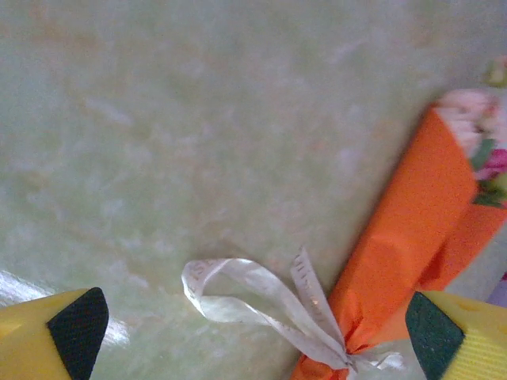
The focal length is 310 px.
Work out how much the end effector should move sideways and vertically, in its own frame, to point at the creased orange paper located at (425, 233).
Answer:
18.0 cm right / 13.1 cm down
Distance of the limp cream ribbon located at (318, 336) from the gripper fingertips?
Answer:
26.0 cm
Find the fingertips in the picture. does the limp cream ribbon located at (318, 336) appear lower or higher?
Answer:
lower
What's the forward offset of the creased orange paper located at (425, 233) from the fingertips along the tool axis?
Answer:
20.3 cm
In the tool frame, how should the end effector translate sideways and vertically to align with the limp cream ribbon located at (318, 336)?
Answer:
6.2 cm right / 21.3 cm down
